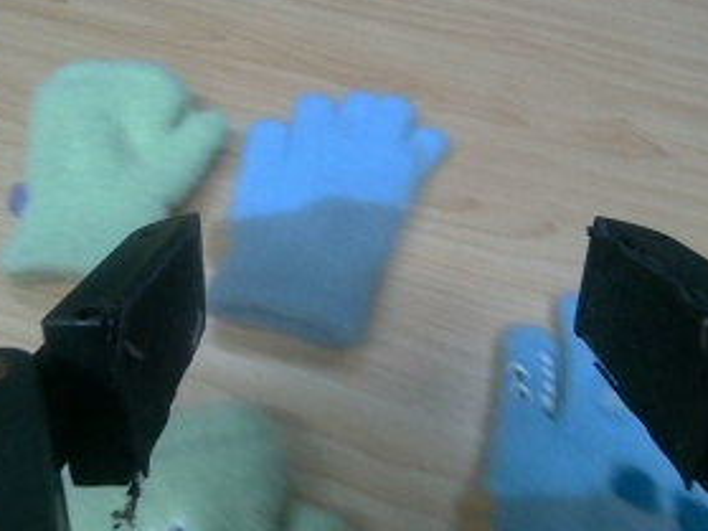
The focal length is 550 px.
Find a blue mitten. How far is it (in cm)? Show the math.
Location: (336, 168)
Edge pixels: (236, 186), (397, 231)
Apparent size = sqrt((397 - 236)^2 + (231 - 186)^2) = 167 px
Actual size ≈ 7.0 cm
Depth = focal length * actual size / apparent size = 550 * 7.0 / 167 = 23.1 cm
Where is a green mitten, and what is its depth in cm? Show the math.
Location: (123, 143)
Edge pixels: (29, 159), (185, 192)
Apparent size = sqrt((185 - 29)^2 + (192 - 159)^2) = 159 px
Actual size ≈ 6.7 cm
Depth = focal length * actual size / apparent size = 550 * 6.7 / 159 = 23.2 cm
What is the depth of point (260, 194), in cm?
22.9
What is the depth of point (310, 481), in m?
0.175
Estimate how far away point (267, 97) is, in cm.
27.2
